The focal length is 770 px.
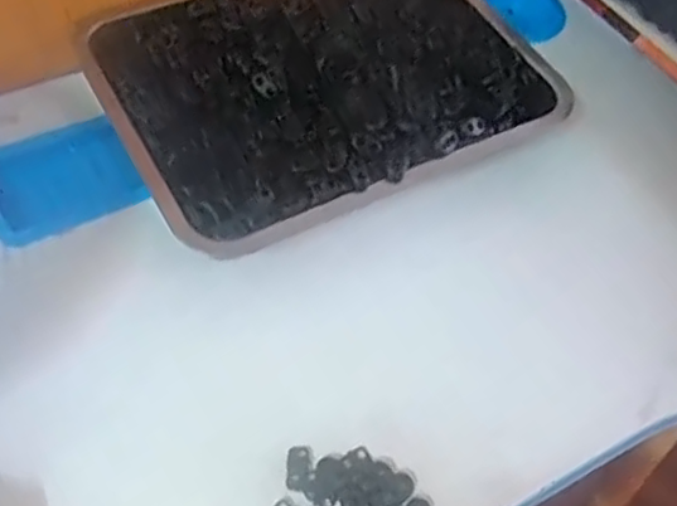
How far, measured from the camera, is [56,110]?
58.5 centimetres

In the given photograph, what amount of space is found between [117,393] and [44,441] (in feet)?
0.190

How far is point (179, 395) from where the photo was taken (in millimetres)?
539

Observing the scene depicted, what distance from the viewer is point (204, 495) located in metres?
0.519

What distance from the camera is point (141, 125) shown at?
52.0cm

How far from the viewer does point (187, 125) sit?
52.6 centimetres

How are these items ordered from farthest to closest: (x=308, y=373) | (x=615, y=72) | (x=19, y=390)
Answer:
(x=615, y=72) > (x=308, y=373) > (x=19, y=390)

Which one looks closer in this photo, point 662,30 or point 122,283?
point 122,283

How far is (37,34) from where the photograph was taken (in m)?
0.557

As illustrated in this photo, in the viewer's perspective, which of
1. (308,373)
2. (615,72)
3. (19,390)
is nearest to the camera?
(19,390)

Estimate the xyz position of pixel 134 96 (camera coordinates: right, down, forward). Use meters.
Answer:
(-0.144, -0.110, 0.535)

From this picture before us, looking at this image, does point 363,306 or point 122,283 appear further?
point 363,306

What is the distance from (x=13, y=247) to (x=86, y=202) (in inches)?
2.41

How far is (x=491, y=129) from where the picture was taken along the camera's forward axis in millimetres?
551

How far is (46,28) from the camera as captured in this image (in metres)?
0.558

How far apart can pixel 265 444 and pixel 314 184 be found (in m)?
0.197

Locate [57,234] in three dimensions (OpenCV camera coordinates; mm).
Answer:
(-193, -12, 520)

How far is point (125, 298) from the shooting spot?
53.6 cm

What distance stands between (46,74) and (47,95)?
0.053 feet

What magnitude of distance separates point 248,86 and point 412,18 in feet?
0.435

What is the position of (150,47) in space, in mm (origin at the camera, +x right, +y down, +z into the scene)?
(-135, -148, 549)

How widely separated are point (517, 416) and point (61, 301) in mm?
357

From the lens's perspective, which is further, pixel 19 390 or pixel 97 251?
pixel 97 251
